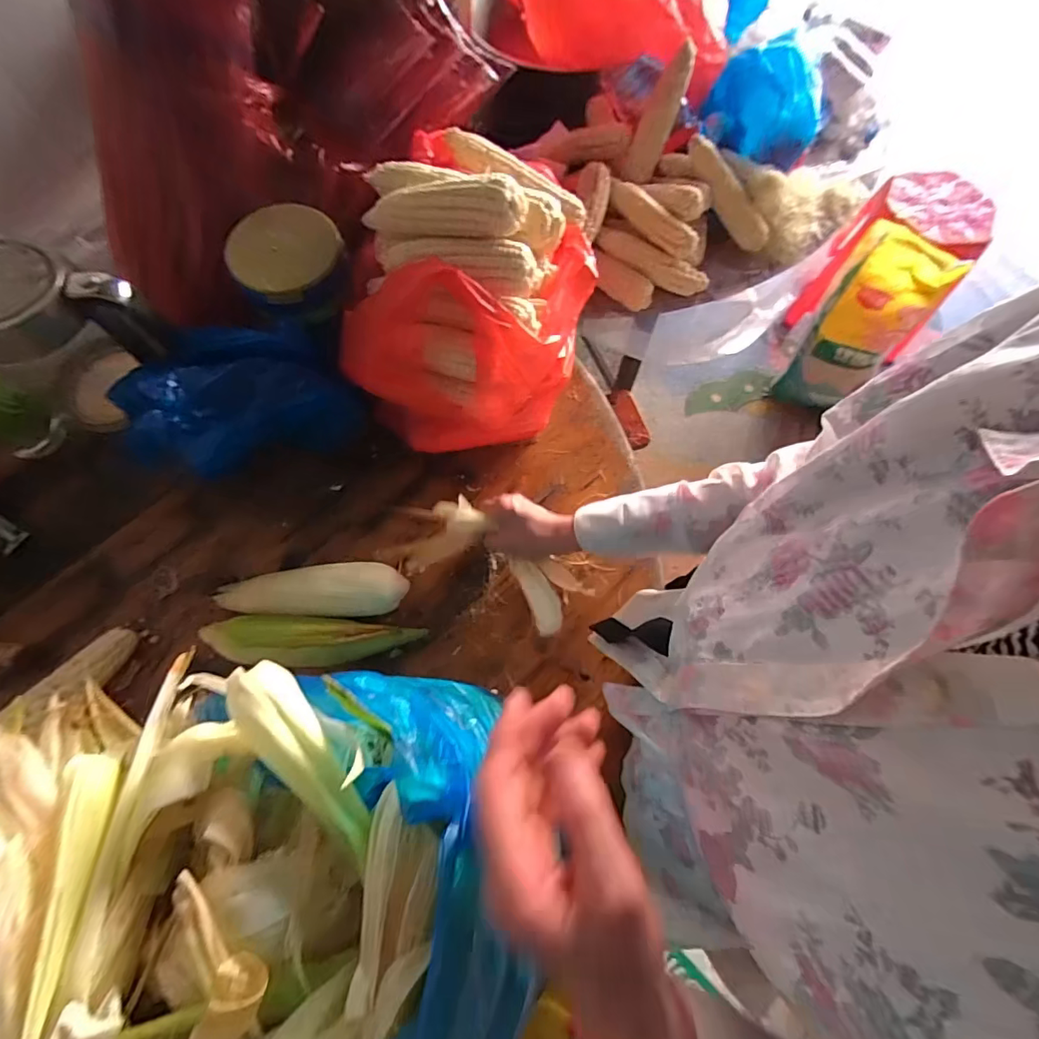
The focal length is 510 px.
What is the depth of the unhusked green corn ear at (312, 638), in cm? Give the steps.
Edge pixels: (201, 630), (415, 641)
Real size ≈ 24.8 cm
Apparent size = √((415 - 201)² + (641 - 630)²) = 214 px
Depth = focal length × real size / apparent size = 510 × 24.8 / 214 = 59.1 cm
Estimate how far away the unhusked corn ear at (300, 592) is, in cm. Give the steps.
Edge pixels: (218, 590), (408, 589)
Real size ≈ 22.7 cm
Apparent size = √((408 - 218)² + (590 - 589)²) = 190 px
Depth = focal length × real size / apparent size = 510 × 22.7 / 190 = 60.9 cm
